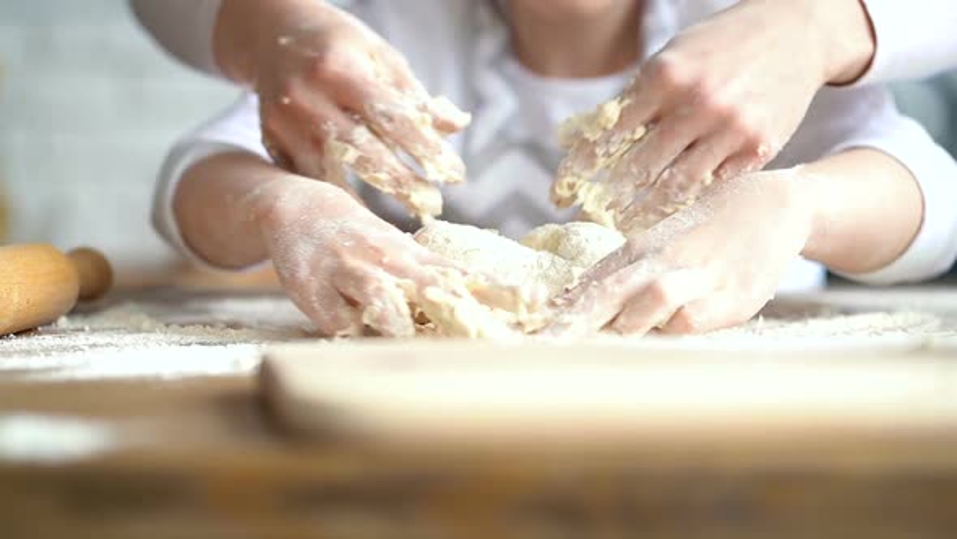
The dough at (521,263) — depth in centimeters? 98.2 centimeters.
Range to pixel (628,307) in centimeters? 88.8 centimeters.
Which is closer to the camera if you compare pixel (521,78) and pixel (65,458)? Pixel (65,458).
